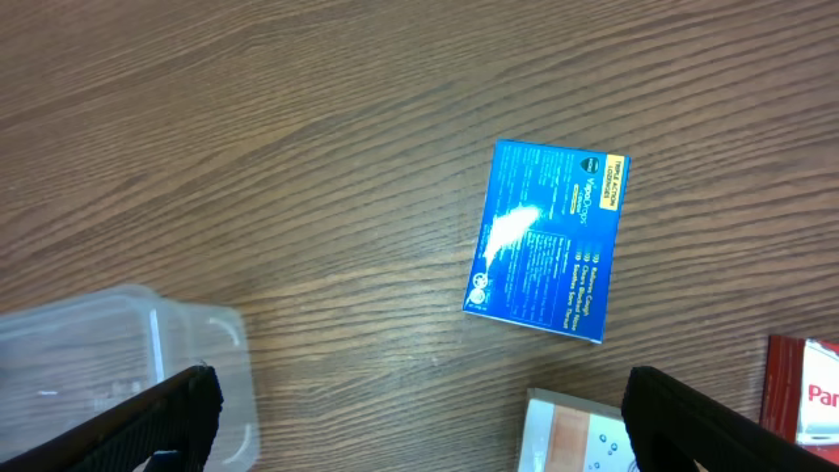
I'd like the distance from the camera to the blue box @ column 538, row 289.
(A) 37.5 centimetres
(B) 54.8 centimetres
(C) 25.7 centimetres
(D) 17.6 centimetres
C
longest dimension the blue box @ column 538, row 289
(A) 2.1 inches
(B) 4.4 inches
B
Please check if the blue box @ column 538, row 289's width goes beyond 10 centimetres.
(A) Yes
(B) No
B
